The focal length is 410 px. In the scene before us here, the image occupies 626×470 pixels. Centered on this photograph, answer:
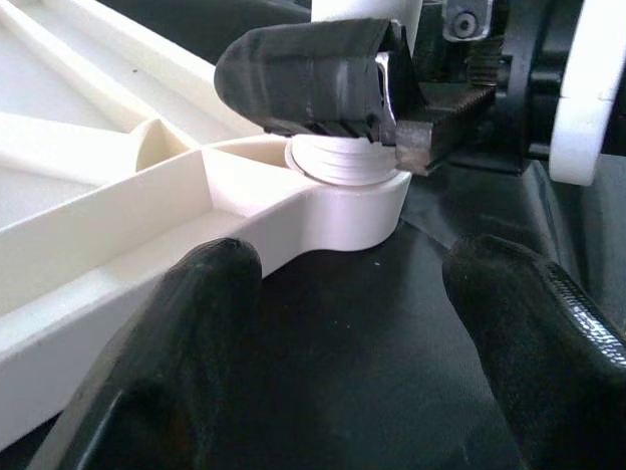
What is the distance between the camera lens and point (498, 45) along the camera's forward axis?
0.095 m

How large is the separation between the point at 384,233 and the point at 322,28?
0.087 meters

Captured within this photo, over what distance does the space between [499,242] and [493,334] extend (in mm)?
20

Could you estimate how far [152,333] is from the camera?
61 millimetres

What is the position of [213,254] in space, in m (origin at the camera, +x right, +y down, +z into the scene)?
(-0.020, 0.004, 0.083)

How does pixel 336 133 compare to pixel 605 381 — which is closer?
pixel 605 381

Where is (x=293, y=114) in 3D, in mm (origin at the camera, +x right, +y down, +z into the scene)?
(-4, -26, 89)

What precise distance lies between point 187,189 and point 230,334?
0.209ft

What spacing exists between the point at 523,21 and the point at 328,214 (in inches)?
3.04

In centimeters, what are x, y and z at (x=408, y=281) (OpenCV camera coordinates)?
(3.6, 1.8, 15.6)

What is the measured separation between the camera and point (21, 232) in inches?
3.96

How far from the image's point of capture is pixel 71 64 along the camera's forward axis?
0.221 m

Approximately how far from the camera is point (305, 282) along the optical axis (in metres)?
0.154

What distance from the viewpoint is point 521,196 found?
0.192m

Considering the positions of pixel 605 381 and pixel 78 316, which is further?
pixel 78 316

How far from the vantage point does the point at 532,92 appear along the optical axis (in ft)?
0.302

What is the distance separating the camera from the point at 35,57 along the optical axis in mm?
260

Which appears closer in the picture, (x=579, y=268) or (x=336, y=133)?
(x=336, y=133)

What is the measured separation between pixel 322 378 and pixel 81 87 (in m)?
0.201

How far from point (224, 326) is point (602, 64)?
92 mm

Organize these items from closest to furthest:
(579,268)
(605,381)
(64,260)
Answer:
(605,381) < (64,260) < (579,268)

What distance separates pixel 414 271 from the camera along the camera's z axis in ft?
0.524

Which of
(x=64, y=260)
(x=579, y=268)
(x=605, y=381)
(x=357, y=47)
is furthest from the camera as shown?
(x=579, y=268)
